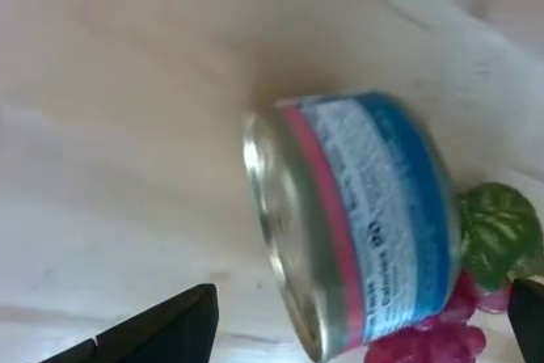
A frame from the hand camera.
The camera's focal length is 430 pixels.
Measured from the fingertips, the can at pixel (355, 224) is 0.022 m away.
